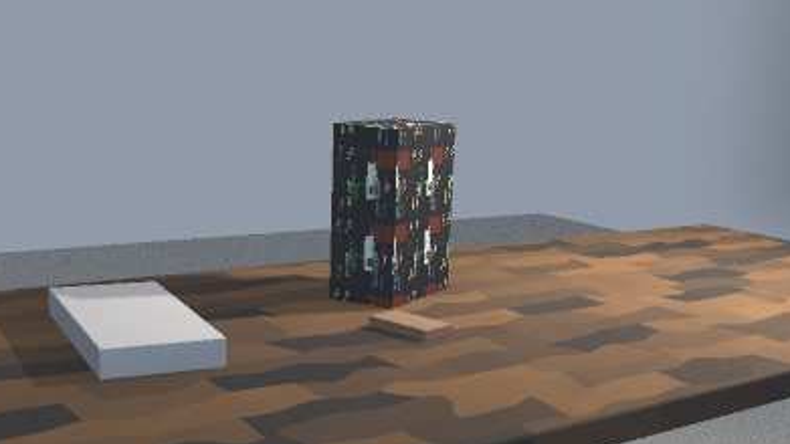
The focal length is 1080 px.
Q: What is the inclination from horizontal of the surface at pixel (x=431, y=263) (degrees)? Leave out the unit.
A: 90
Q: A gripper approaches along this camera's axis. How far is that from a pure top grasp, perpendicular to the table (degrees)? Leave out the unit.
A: 81
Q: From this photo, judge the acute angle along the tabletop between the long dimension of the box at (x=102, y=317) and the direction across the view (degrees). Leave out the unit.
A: 63
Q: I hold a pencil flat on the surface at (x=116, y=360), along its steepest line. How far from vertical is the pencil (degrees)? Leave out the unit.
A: 0
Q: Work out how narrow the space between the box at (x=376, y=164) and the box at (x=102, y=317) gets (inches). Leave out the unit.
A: 8
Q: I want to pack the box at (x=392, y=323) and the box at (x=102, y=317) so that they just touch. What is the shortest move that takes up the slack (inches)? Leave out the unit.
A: 7
